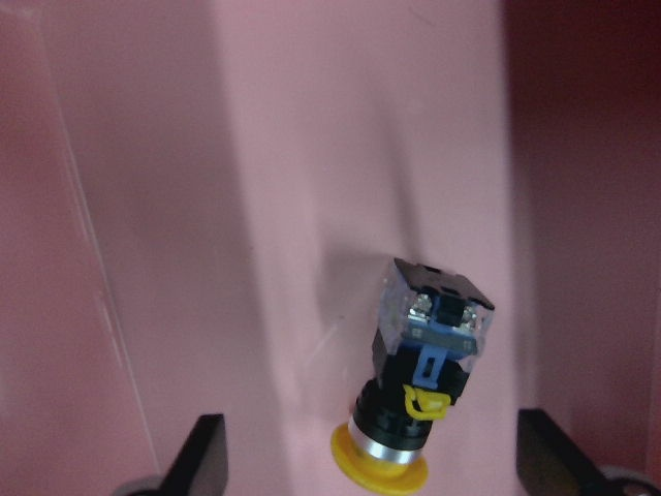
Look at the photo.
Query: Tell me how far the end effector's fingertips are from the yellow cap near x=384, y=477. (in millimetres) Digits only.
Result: 19
